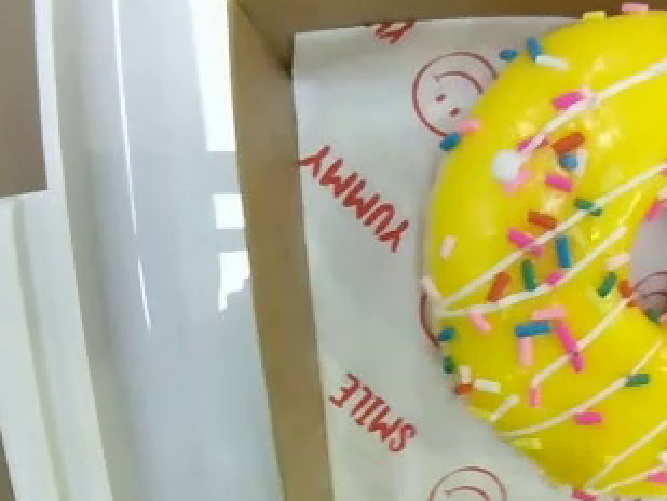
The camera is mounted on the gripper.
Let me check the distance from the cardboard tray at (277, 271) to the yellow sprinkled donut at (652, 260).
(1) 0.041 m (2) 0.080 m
2

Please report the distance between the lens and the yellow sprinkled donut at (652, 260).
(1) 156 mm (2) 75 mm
1

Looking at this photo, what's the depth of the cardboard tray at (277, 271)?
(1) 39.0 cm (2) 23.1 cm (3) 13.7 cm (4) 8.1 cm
3

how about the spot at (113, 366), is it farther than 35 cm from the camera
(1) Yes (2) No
2

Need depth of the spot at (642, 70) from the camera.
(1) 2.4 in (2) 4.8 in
2

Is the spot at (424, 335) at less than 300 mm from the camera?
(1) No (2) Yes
2

